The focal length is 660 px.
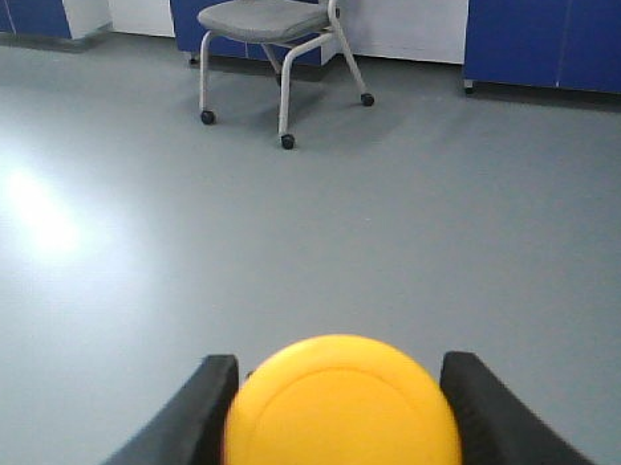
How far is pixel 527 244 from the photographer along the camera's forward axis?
1.92m

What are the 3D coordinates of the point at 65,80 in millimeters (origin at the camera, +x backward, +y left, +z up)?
(-3299, 1196, 748)

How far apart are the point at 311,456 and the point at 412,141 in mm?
2514

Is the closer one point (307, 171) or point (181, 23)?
point (307, 171)

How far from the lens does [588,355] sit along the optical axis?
1.53m

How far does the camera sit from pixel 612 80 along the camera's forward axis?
264.5 centimetres

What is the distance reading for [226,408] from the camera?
0.345ft

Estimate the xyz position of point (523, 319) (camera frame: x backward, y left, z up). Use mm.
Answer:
(-1644, -540, -223)

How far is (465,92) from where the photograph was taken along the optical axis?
2.94 metres

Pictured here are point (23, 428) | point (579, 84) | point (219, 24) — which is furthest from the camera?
point (579, 84)

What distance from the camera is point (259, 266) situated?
1882 mm

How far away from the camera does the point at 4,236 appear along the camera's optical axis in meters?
2.10

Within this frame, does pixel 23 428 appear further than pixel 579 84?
No

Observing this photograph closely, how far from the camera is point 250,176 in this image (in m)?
2.36

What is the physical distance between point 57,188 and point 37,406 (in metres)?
1.04

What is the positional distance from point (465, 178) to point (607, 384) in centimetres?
98.8

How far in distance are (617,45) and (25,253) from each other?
2276 millimetres

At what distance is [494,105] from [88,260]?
178.1 cm

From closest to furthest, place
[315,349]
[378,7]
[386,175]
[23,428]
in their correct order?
[315,349], [23,428], [386,175], [378,7]

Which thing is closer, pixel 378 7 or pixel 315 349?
pixel 315 349

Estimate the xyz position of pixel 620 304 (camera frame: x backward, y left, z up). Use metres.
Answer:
(-1.679, -0.804, -0.186)

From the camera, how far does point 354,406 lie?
0.336 feet

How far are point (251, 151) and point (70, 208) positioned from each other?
0.68 m
